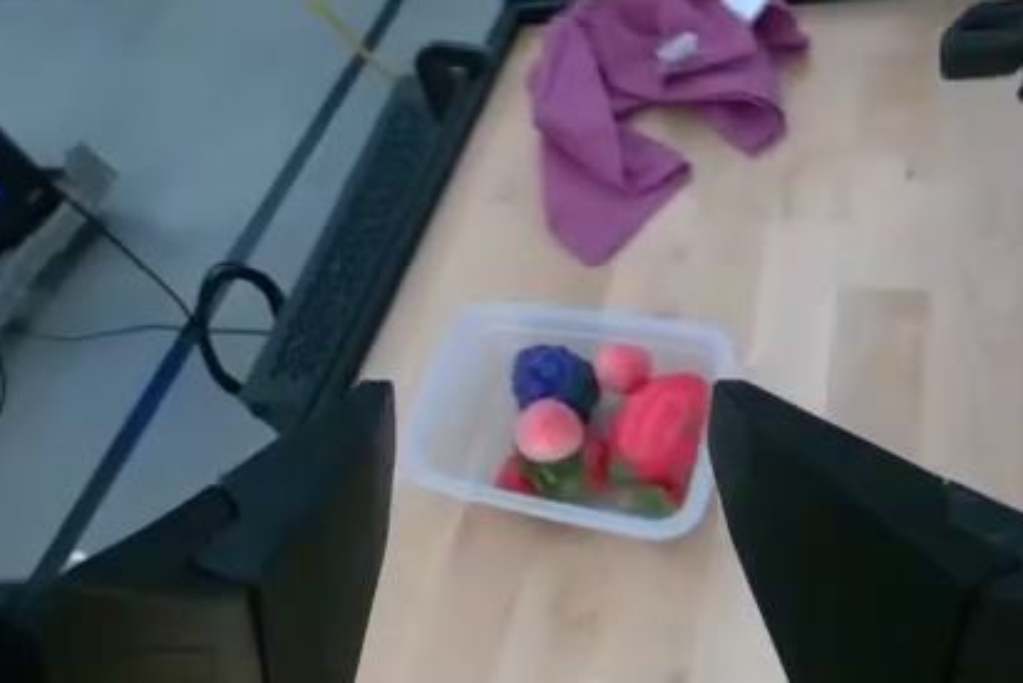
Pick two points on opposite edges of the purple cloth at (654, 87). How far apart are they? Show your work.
True size ≈ 21.3 cm
Edges: (543, 165), (779, 0)
Size in the image = √((779 - 543)² + (165 - 0)²) = 288 px
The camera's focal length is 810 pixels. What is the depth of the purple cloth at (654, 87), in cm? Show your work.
Depth = focal length × true size / size in the image = 810 × 21.3 / 288 = 59.9 cm
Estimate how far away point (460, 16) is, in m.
2.521
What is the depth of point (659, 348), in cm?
45.0
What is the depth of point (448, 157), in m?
0.663
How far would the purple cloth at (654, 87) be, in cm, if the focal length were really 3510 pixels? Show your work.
Depth = focal length × true size / size in the image = 3510 × 21.3 / 288 = 259.6 cm
